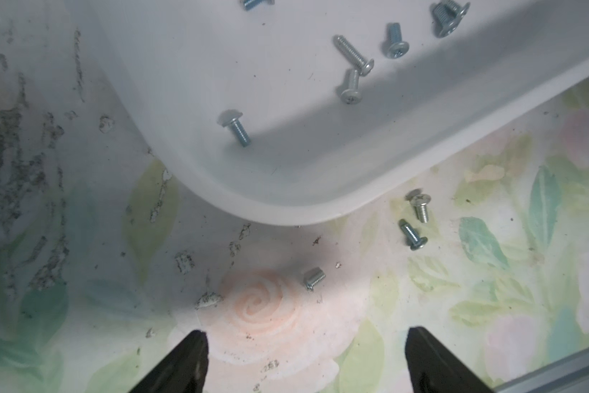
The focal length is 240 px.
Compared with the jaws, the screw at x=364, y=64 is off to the right.
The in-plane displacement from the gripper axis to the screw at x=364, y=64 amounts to 0.031 meters right and 0.088 meters up.
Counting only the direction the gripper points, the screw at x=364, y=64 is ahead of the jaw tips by 0.088 meters.
